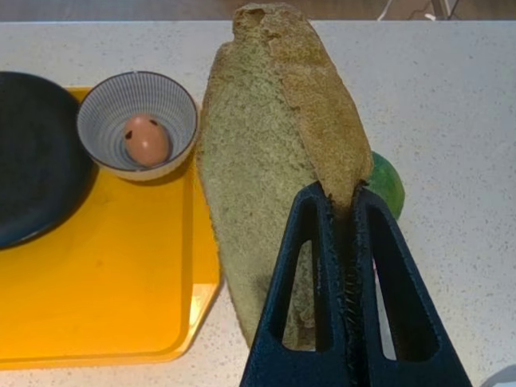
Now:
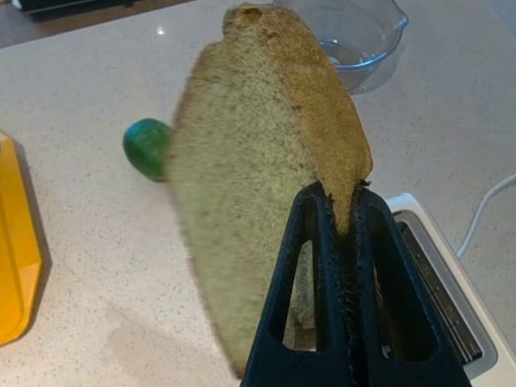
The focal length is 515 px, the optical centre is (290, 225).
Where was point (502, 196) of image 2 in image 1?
out of view
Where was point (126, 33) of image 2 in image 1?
[358, 39]
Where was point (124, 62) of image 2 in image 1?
[348, 72]
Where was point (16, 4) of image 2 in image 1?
out of view
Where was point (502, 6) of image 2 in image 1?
out of view
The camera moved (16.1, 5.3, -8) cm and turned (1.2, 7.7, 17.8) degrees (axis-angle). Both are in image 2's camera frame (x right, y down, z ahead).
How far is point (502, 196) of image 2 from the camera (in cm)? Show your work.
Same point in image 1: out of view, so can't triangulate
Depth ≈ 66.9 cm
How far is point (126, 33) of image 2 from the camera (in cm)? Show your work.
Same point in image 1: (358, 39)
Lens distortion: small
With the camera's turn undone = (358, 39) rotated by (-1.2, -7.7, -17.8) degrees = (231, 50)
Disparity in x = 231 − 126 = 105 px
Pixels from centre = 231 − 290 = -59 px
Depth = (focal length × move right − pixels from centre × move ahead) ÷ disparity = (515 × 16.1 − (-59) × (-8)) ÷ 105 = (8291.5 − 472) ÷ 105 = 7819.5 ÷ 105 = 74.5 cm
